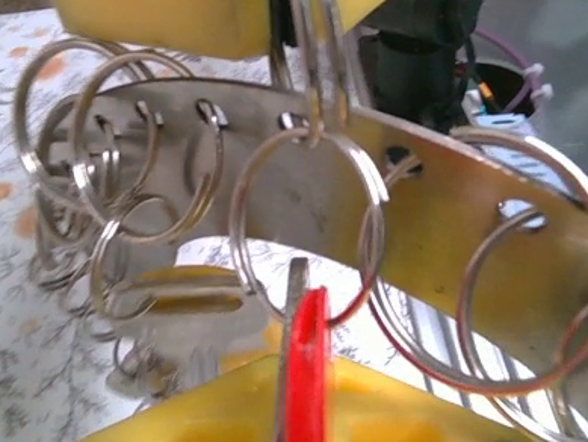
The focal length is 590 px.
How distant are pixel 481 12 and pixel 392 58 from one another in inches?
8.21

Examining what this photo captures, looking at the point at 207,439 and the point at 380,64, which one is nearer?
the point at 207,439

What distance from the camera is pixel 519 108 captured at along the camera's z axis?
484 mm

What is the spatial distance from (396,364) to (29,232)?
0.917 feet

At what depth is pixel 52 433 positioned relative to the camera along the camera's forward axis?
0.332 m

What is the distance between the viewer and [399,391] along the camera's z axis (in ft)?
0.257

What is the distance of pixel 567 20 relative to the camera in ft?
1.835

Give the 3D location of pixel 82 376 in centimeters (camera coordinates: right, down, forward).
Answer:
(-12.5, 9.1, 35.4)

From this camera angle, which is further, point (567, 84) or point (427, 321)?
point (567, 84)

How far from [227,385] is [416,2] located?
0.361 metres

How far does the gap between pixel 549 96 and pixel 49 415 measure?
430 mm

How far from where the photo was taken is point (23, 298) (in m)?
0.395

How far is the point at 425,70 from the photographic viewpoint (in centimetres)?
43.4

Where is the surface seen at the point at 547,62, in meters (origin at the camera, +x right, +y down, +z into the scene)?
(0.228, -0.142, 0.517)

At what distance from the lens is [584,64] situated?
0.510 meters

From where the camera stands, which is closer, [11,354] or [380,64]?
[11,354]

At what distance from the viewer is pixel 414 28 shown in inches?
15.63
